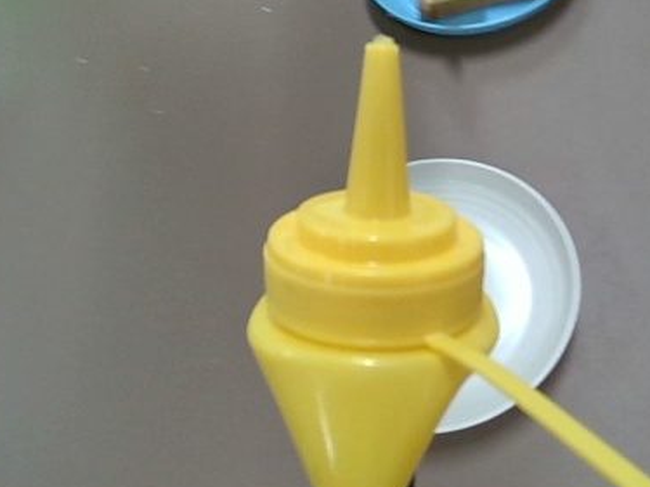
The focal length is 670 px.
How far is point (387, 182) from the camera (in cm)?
11.2
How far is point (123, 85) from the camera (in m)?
0.629
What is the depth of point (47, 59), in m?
0.666
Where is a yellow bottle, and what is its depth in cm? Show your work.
Position in the image: (373, 269)
Opposite edges: (259, 301), (462, 383)
Size in pixels = sqrt((462 - 259)^2 + (383 - 301)^2) = 219 px
Actual size: about 3.8 cm
Distance = focal length * actual size / size in pixels = 670 * 3.8 / 219 = 11.6 cm
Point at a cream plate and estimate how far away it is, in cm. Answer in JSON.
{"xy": [531, 278], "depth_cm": 45.4}
